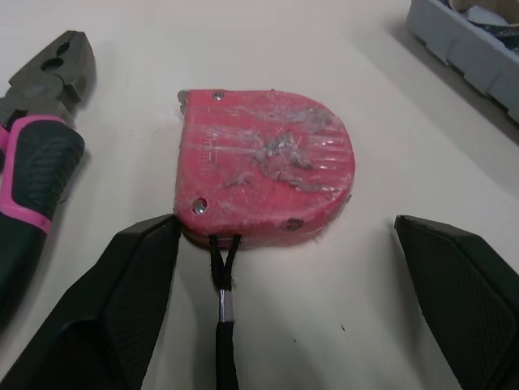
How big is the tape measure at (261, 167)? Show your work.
Real span: about 5.4 cm
Edge pixels: (177, 167), (354, 169)
Span in pixels = sqrt((354 - 177)^2 + (169 - 167)^2) = 177 px
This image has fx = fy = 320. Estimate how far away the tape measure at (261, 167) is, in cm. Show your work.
Depth = focal length * real span / span in pixels = 320 * 5.4 / 177 = 9.8 cm
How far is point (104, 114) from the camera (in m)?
0.12
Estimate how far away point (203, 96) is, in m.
0.11
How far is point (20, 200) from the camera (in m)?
0.09
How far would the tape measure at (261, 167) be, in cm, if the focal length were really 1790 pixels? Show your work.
Depth = focal length * real span / span in pixels = 1790 * 5.4 / 177 = 54.6 cm
